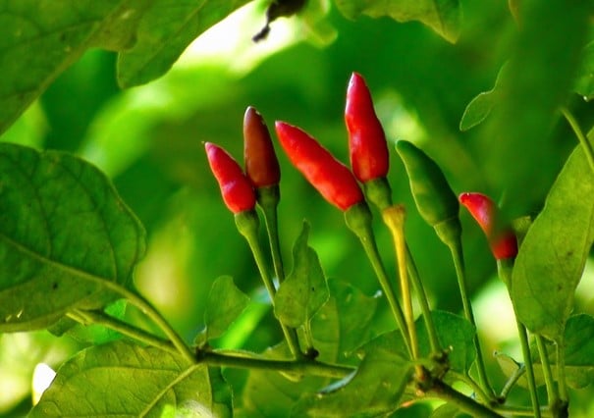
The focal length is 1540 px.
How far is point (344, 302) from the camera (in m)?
0.42
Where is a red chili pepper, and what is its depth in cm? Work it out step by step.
Pixel: (364, 132)
Endpoints: (353, 73), (373, 179)
Apparent span = sqrt((373 - 353)^2 + (179 - 73)^2) = 108 px
Physical span: about 2.5 cm
Distance from the camera = focal length * physical span / apparent span = 1540 * 2.5 / 108 = 35.6 cm
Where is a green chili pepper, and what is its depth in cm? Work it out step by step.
Pixel: (431, 192)
Endpoints: (405, 140), (455, 238)
Apparent span = sqrt((455 - 405)^2 + (238 - 140)^2) = 110 px
Physical span: about 2.5 cm
Distance from the camera = focal length * physical span / apparent span = 1540 * 2.5 / 110 = 35.0 cm
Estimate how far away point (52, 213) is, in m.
0.33
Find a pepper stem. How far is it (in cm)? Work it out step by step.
Pixel: (467, 309)
Endpoints: (452, 238), (491, 401)
Apparent span = sqrt((491 - 452)^2 + (401 - 238)^2) = 168 px
Physical span: about 3.9 cm
Distance from the camera = focal length * physical span / apparent span = 1540 * 3.9 / 168 = 35.8 cm
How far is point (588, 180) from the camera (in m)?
0.33
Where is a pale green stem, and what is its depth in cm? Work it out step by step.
Pixel: (400, 248)
Endpoints: (394, 205), (419, 378)
Apparent span = sqrt((419 - 394)^2 + (378 - 205)^2) = 175 px
Physical span: about 3.9 cm
Distance from the camera = focal length * physical span / apparent span = 1540 * 3.9 / 175 = 34.3 cm
